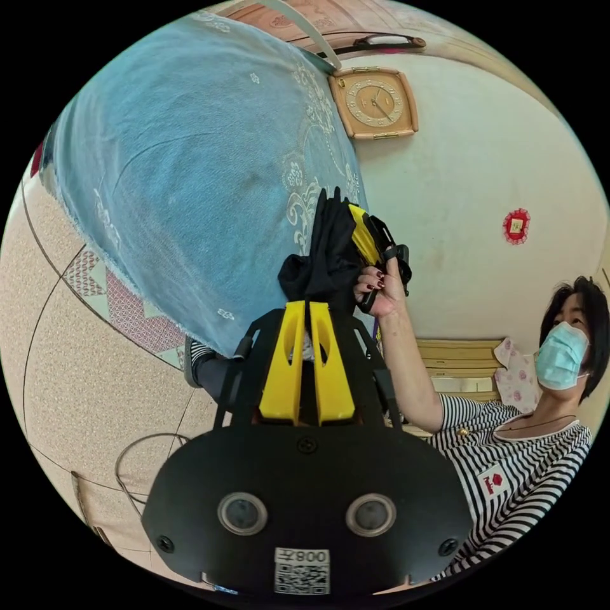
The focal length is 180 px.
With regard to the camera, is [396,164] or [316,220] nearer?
[316,220]

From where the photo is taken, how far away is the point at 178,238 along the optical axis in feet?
0.39

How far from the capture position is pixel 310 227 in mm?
280

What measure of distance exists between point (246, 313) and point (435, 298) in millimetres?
1682

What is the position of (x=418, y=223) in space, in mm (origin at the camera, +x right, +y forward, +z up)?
(700, 919, 540)

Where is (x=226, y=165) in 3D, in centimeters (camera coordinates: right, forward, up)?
(-7.2, 11.9, 12.9)

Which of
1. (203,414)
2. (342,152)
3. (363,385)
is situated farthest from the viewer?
(203,414)

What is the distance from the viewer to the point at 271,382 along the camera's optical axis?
7.1cm

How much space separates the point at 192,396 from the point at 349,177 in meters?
1.08

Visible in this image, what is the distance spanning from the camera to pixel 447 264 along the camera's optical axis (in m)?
1.06

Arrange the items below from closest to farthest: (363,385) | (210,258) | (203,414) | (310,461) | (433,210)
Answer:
(310,461) → (363,385) → (210,258) → (203,414) → (433,210)

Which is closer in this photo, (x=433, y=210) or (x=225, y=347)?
(x=225, y=347)

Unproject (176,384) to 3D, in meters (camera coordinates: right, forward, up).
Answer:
(-0.501, 0.538, -0.286)

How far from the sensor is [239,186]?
0.452 feet

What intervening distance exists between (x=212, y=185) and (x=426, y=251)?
52.85 inches

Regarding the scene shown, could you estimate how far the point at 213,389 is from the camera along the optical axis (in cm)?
41.8

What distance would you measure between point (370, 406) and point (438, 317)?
6.430ft

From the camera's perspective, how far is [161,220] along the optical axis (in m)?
0.10

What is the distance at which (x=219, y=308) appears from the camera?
187mm

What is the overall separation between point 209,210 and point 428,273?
1.49 metres

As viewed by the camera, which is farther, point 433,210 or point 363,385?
point 433,210

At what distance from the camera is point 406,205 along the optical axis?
2.818ft

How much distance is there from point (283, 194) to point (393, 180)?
94.9 cm
